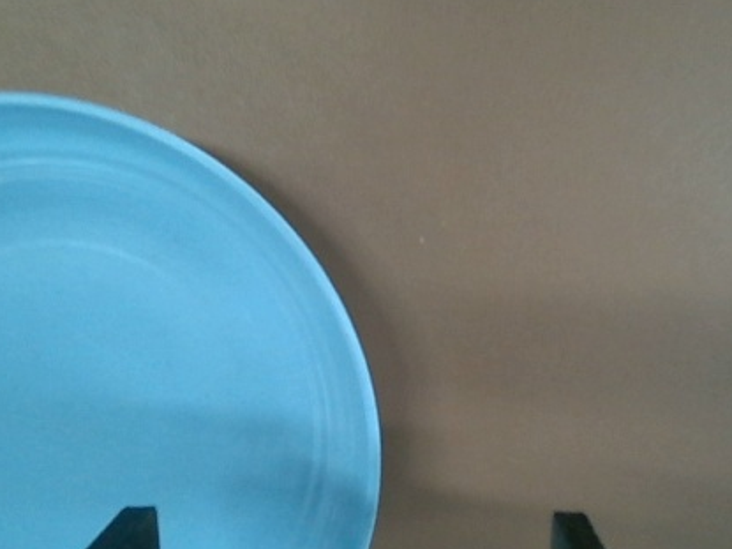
### What's the camera's distance to the spot at (16, 272)?
around 212 millimetres

### the depth at the spot at (309, 45)?
around 203 millimetres

### Taking depth into account, what's the distance between the spot at (397, 470) and the spot at (309, 45)?
around 134 millimetres

